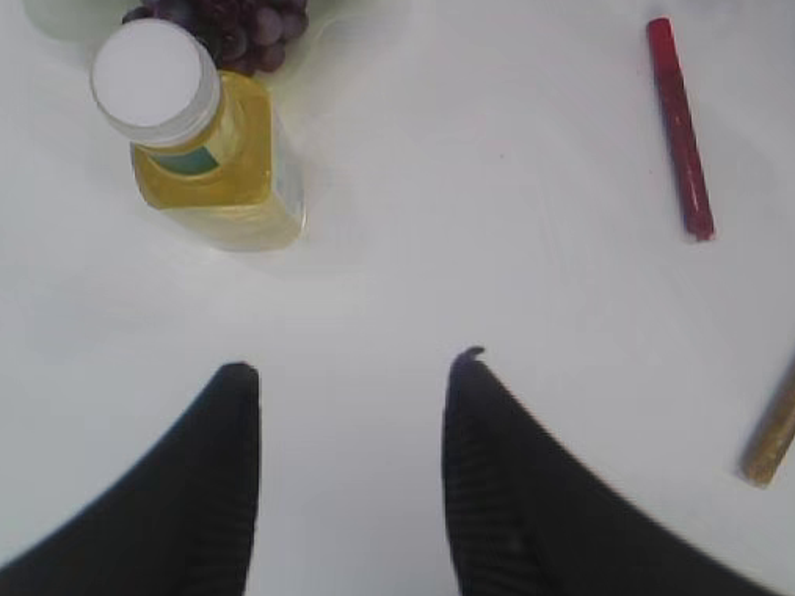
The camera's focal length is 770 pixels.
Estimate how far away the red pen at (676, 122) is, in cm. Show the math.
Physical span ≈ 12.8 cm
Opposite edges: (655, 20), (702, 240)
Apparent span = √((702 - 655)² + (240 - 20)²) = 225 px
Depth = focal length · physical span / apparent span = 770 · 12.8 / 225 = 43.8 cm
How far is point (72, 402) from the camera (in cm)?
43.8
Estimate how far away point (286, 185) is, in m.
0.36
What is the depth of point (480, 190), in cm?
44.3
